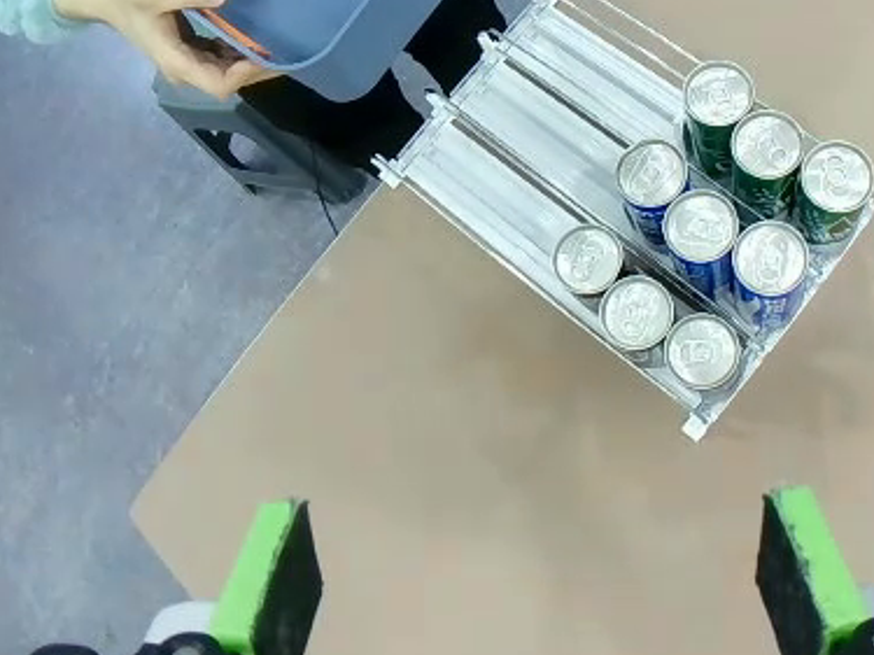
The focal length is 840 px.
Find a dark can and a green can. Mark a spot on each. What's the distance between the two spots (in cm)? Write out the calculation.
Dark can: pixel (653, 166), depth ~ 55.5 cm
Green can: pixel (765, 138), depth ~ 56.7 cm
Gap in the image plane ~ 8.4 cm
Depth gap = 56.7 - 55.5 = 1.2 cm
Straight-line distance = sqrt(gap in the image plane**2 + depth gap**2) = sqrt(8.4**2 + 1.2**2) = 8.5 cm
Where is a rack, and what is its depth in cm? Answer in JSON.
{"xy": [513, 159], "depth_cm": 75.9}
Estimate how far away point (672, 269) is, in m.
0.67
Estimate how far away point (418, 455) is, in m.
0.71
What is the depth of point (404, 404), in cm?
72.6
